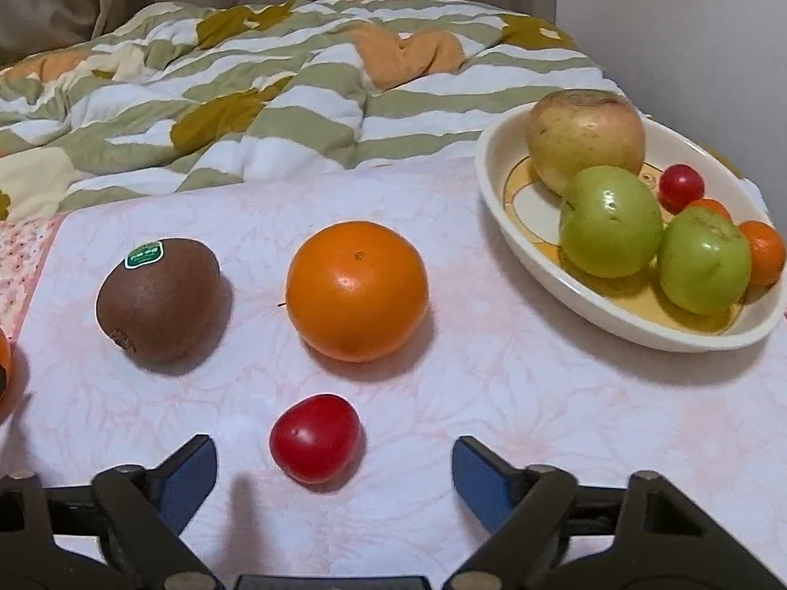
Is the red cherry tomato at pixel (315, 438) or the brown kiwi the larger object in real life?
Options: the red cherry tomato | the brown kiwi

the brown kiwi

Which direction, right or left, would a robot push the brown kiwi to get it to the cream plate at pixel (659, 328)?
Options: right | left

right

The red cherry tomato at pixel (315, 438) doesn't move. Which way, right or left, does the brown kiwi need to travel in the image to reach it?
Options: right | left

right

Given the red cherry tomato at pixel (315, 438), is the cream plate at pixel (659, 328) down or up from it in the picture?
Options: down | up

up

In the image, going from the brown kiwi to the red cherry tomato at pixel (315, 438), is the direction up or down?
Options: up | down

down

